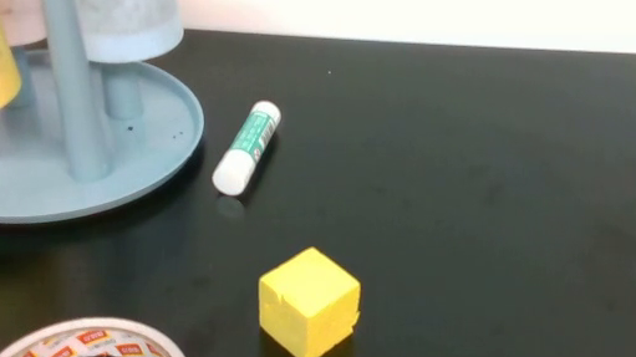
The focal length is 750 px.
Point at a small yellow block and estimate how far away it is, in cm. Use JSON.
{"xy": [309, 297], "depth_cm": 34.4}
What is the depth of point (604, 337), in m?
0.389
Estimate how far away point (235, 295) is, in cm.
38.4
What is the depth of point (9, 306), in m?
0.364
